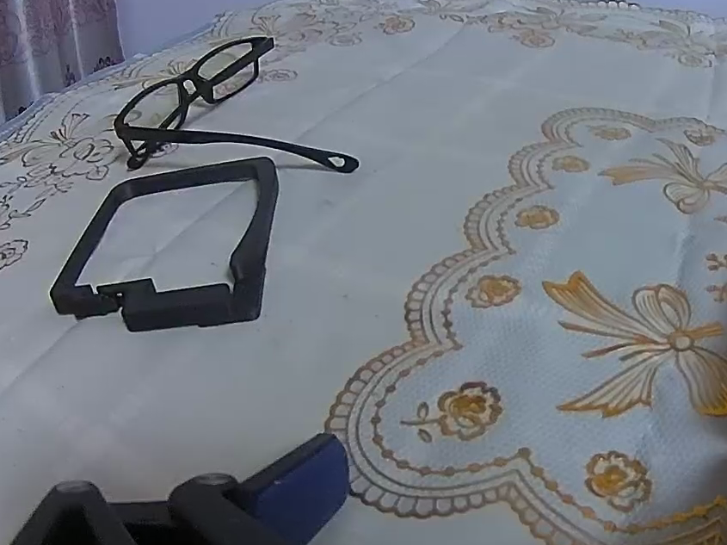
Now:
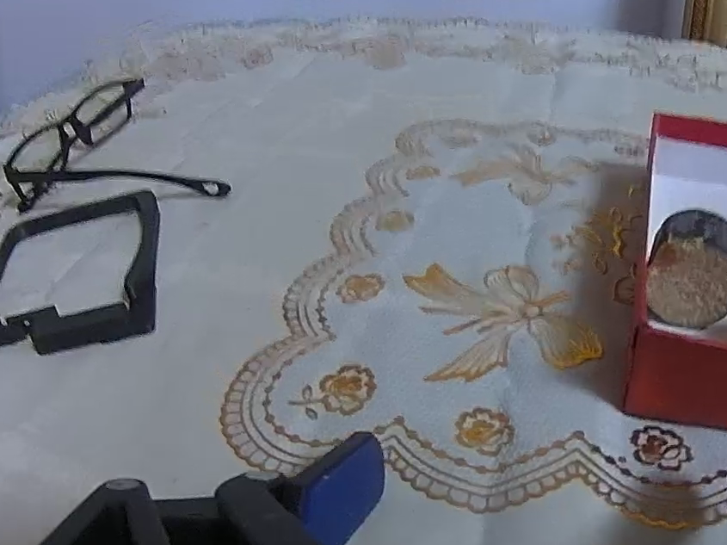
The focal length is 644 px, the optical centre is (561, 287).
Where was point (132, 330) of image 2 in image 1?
[234, 316]
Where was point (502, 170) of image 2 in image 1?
[656, 170]
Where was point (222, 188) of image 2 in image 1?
[349, 162]
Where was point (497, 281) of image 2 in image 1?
[646, 301]
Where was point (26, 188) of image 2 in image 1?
[137, 144]
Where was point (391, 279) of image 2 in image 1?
[528, 285]
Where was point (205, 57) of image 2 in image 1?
[342, 20]
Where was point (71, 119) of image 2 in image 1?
[192, 74]
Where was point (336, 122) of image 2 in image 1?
[479, 101]
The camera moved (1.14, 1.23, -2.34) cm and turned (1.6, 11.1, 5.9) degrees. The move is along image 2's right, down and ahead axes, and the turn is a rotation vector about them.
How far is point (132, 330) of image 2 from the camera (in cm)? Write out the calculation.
In image 1: (234, 316)
Lens distortion: too large to triangulate
Estimated depth ≈ 19.6 cm
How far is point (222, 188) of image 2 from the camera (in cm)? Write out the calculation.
In image 1: (349, 162)
Lens distortion: too large to triangulate
Estimated depth ≈ 28.4 cm
